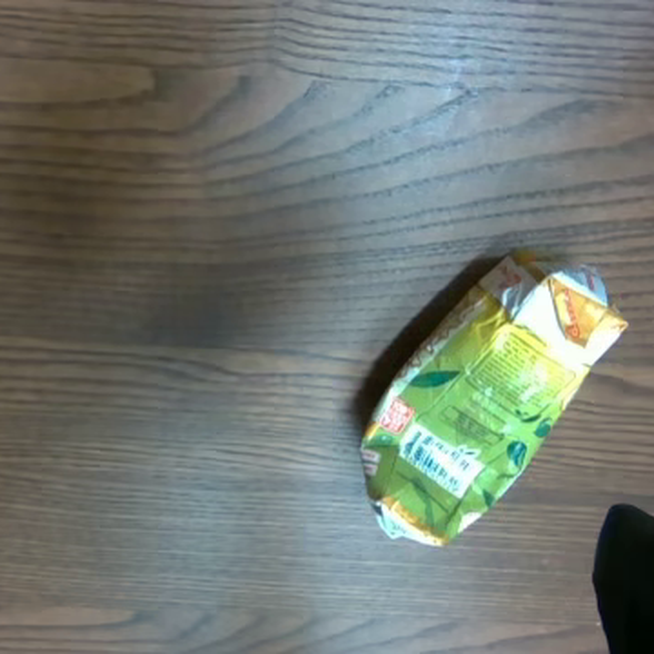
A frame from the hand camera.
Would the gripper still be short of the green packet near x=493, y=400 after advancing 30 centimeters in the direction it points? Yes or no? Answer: No.
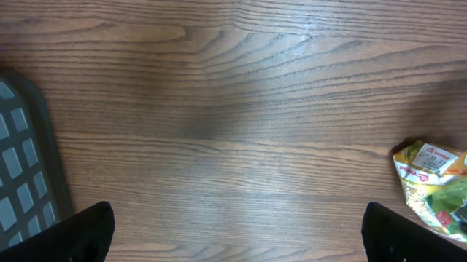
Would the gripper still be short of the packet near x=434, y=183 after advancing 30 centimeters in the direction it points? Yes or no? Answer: No.
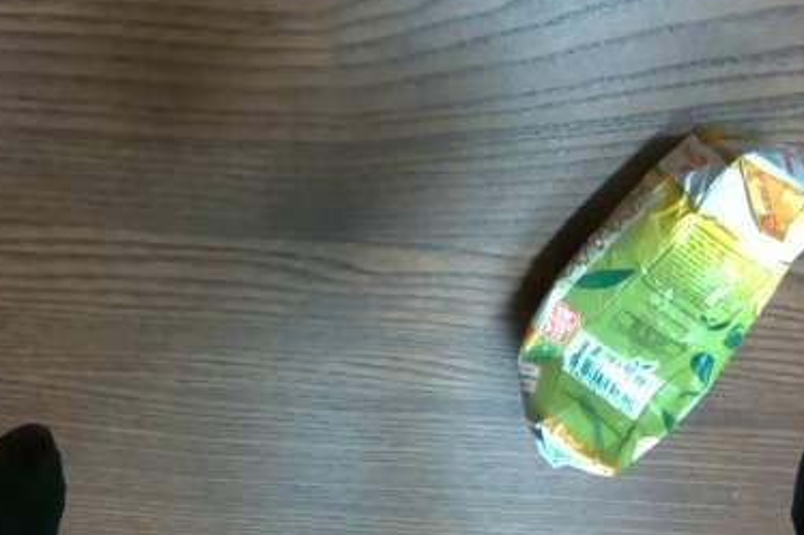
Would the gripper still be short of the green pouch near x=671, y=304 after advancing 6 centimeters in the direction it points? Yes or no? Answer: Yes.
